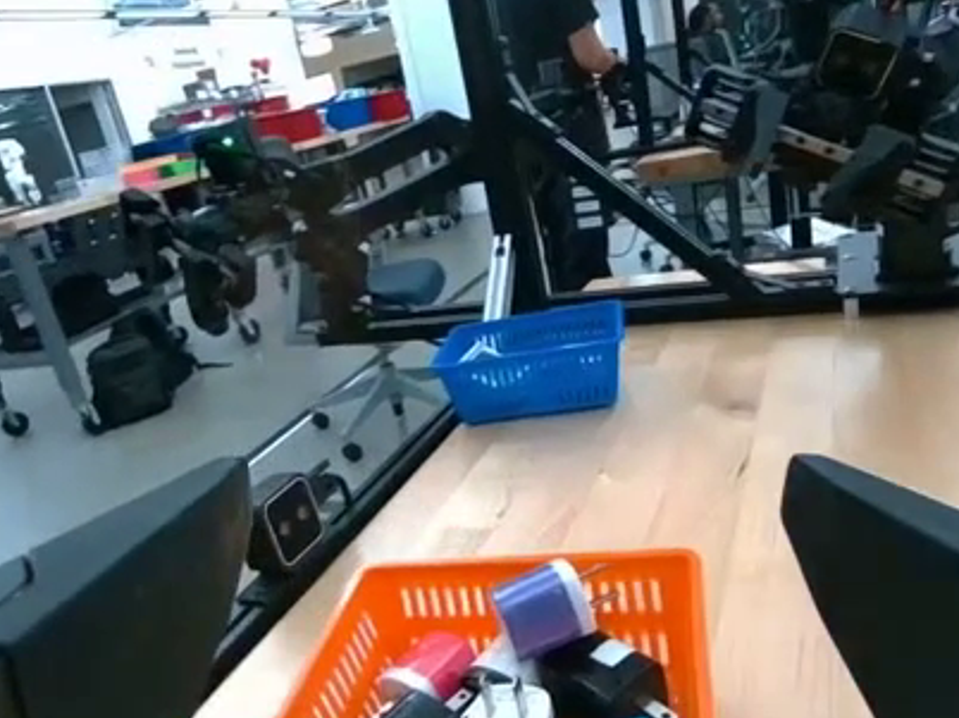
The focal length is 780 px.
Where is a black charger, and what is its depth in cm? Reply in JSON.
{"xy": [604, 681], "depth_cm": 28.7}
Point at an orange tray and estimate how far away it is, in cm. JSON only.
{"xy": [413, 599], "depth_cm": 34.5}
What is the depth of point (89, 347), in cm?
366.6
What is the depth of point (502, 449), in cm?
57.0
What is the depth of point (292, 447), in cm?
285.8
